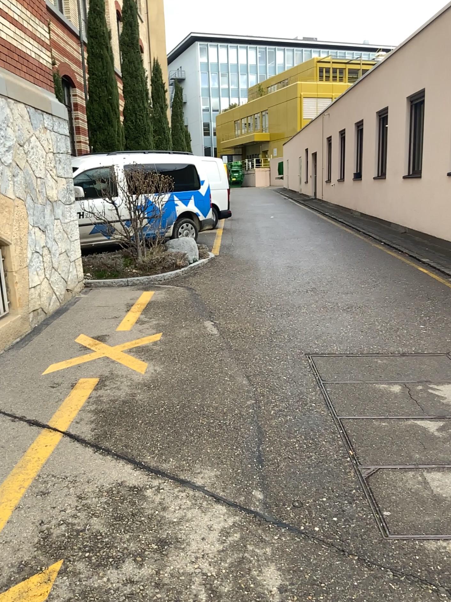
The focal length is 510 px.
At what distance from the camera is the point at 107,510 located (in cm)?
236

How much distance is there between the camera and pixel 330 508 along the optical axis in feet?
7.83

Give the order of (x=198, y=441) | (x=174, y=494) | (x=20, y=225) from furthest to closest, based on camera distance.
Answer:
(x=20, y=225)
(x=198, y=441)
(x=174, y=494)

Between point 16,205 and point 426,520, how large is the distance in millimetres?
4212

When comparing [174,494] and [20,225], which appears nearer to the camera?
[174,494]

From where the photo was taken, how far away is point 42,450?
2880 millimetres

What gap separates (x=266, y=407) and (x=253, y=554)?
1.35 m

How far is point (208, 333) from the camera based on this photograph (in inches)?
195

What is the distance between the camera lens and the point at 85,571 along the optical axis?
2009 mm

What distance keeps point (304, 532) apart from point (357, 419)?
3.72ft

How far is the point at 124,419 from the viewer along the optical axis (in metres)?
3.24

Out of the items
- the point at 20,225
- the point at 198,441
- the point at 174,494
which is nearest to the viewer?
the point at 174,494

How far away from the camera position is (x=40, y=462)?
2.76m

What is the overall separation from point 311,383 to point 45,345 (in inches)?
96.0

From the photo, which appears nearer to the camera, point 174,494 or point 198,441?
point 174,494

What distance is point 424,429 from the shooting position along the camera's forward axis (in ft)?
10.2

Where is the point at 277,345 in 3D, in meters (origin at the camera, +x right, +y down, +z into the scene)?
(0.47, 0.40, 4.58)

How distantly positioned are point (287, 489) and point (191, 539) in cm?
58

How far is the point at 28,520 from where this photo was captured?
2282 mm

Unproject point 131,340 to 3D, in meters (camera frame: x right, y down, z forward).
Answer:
(-0.87, 0.36, 4.72)

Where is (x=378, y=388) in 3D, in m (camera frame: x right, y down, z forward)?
(1.10, 0.63, 3.68)

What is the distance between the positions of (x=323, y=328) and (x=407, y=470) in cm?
240
